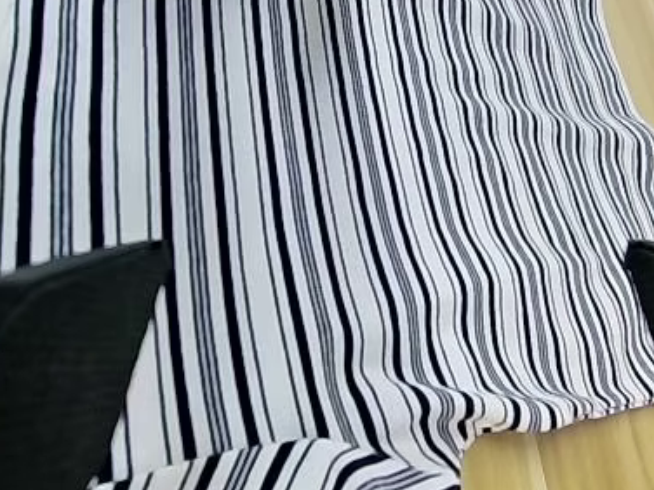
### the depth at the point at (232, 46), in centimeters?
22

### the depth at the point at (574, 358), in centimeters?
25

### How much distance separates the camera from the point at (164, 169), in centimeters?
19

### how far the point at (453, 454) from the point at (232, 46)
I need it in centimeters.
18

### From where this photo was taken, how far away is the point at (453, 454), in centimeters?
19

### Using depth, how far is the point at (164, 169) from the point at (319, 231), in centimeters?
6

